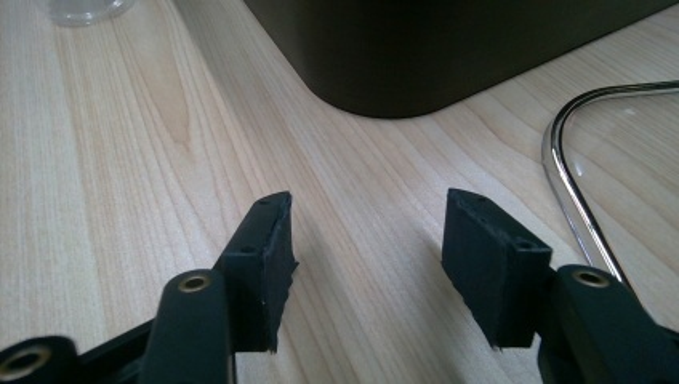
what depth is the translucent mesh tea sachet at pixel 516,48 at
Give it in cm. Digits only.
not in the image
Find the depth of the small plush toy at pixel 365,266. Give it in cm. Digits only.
not found
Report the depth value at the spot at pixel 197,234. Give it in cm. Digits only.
11.5
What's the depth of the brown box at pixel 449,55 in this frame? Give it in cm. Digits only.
11.7
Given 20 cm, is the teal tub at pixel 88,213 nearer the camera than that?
not in the image
